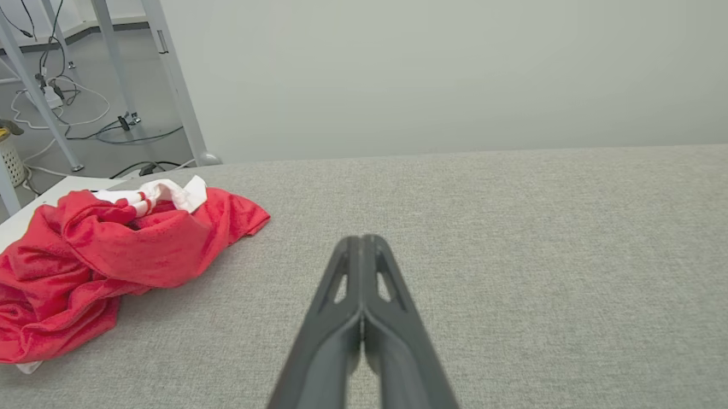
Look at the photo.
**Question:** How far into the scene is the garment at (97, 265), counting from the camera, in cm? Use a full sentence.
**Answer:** The estimated depth of the garment at (97, 265) from the camera is 23.8 cm.

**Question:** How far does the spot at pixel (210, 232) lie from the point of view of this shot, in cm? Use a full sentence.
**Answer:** The estimated depth of the spot at pixel (210, 232) from the camera is 30.5 cm.

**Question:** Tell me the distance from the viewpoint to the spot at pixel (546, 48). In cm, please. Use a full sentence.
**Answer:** Relative to the camera, the spot at pixel (546, 48) sits at a depth of 60.5 cm.

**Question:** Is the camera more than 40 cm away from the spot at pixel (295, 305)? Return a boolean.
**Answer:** False

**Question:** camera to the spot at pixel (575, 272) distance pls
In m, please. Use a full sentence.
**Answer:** Seen from the camera, the spot at pixel (575, 272) lies at a depth of 0.293 m.

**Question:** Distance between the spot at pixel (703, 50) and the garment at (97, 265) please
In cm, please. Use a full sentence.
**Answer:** The spot at pixel (703, 50) and the garment at (97, 265) sit about 76.8 cm from each other.

